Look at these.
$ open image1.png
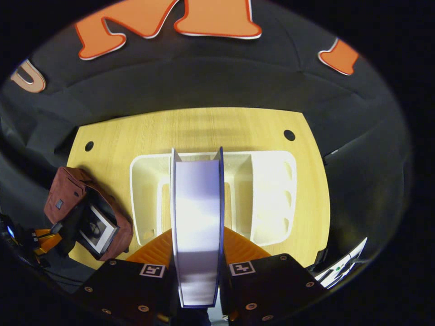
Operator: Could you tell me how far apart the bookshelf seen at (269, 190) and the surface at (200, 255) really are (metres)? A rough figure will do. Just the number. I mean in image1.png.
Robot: 0.22
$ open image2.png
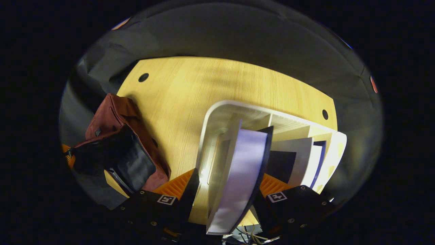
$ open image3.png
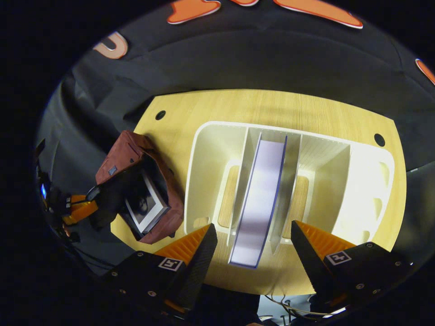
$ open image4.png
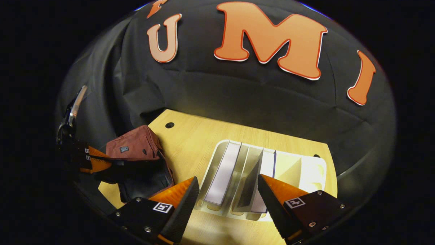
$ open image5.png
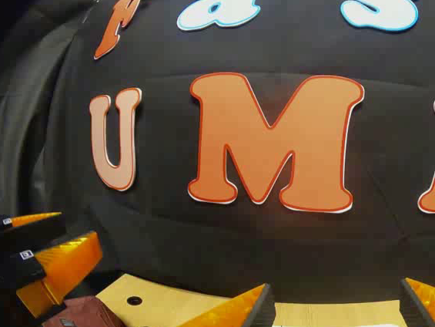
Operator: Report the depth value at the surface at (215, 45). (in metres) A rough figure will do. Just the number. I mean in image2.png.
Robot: 0.27
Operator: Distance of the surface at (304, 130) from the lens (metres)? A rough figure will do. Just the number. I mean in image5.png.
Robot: 0.45
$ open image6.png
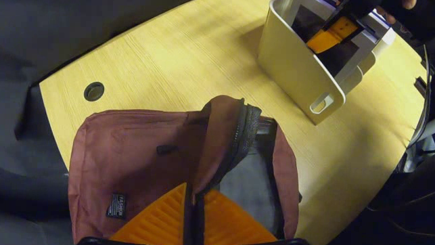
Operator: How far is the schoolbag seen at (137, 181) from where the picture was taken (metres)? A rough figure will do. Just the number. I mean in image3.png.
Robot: 0.43
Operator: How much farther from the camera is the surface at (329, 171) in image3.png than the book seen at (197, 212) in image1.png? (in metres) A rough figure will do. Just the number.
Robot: 0.11
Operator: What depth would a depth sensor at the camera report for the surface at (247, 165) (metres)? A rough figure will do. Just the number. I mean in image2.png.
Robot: 0.08
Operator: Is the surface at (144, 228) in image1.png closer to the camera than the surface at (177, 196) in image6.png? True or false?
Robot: False
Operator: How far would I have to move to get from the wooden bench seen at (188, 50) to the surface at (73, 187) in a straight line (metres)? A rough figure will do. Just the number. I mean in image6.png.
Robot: 0.45
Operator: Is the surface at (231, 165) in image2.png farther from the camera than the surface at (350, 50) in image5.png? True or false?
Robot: False
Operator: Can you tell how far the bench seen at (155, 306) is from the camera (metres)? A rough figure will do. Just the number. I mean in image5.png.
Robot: 0.66
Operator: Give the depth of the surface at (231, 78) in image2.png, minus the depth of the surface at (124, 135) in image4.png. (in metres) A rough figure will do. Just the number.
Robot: -0.07
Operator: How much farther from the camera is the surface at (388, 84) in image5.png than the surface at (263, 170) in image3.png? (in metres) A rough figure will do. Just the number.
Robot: 0.26
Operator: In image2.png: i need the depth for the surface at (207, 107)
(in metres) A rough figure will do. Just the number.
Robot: 0.34
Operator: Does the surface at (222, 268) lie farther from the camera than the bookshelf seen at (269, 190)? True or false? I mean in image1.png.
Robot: False
